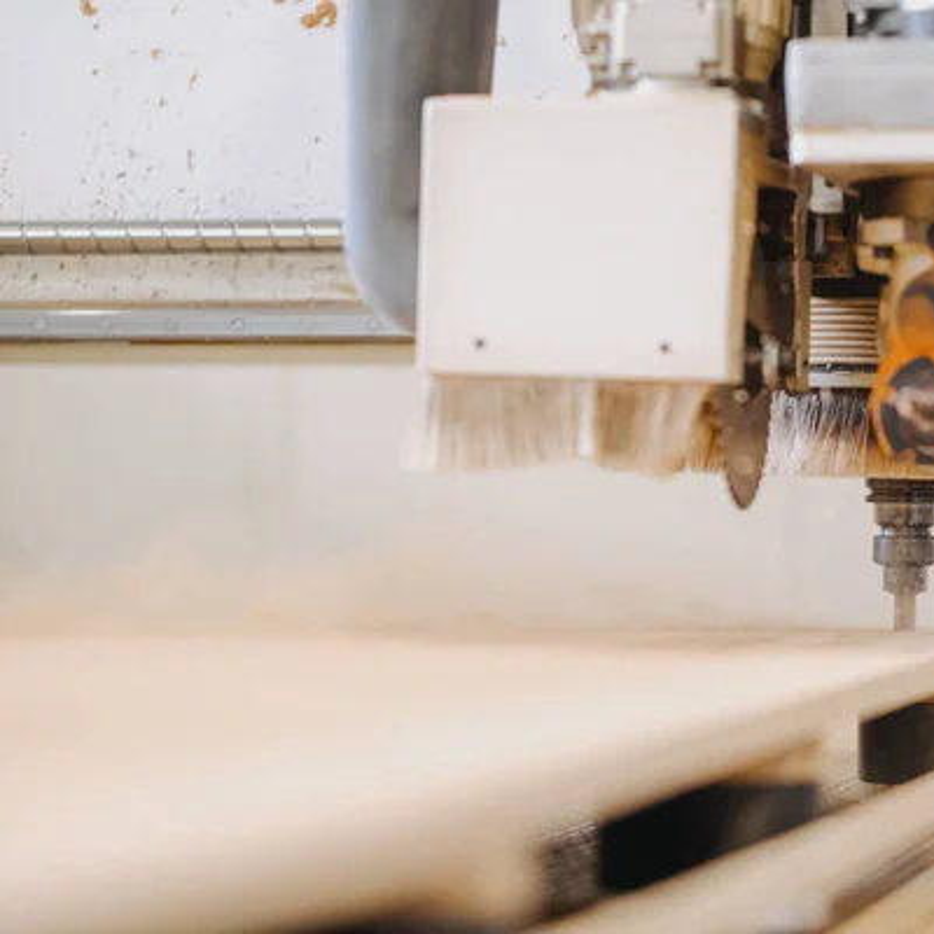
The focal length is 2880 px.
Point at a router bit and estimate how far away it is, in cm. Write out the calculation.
Position in the image: (904, 540)
Endpoints: (904, 482), (907, 629)
Size in the image = √((907 - 904)² + (629 - 482)²) = 147 px
Physical size ≈ 11.0 cm
Depth = focal length · physical size / size in the image = 2880 · 11.0 / 147 = 215.5 cm
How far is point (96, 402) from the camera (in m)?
2.972
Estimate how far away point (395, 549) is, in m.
3.010
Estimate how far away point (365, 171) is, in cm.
196.3
